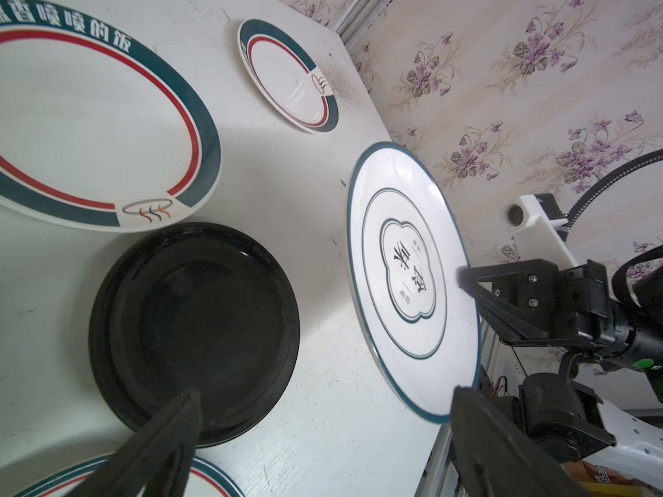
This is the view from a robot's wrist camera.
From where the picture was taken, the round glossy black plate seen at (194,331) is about 20.8 centimetres away.
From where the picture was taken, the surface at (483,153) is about 62.8 centimetres away.
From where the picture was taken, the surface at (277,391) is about 22.4 centimetres away.
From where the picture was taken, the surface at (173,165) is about 24.2 centimetres away.
